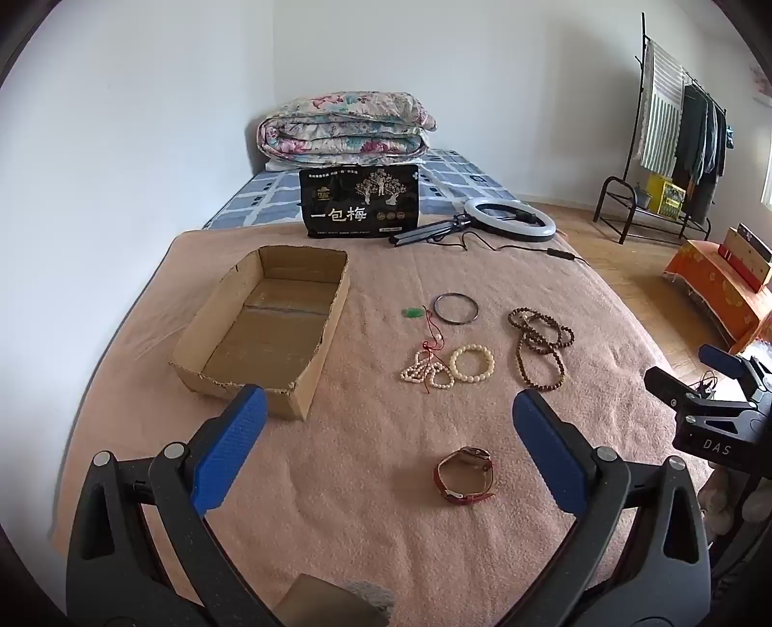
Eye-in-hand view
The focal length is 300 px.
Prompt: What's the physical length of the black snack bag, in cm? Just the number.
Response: 23.7

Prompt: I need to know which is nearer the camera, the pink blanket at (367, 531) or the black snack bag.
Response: pink blanket

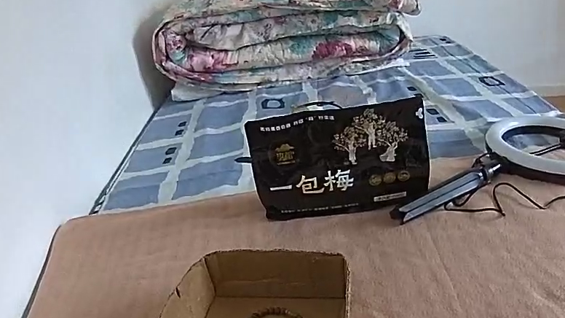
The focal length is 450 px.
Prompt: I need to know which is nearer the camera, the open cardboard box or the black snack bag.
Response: open cardboard box

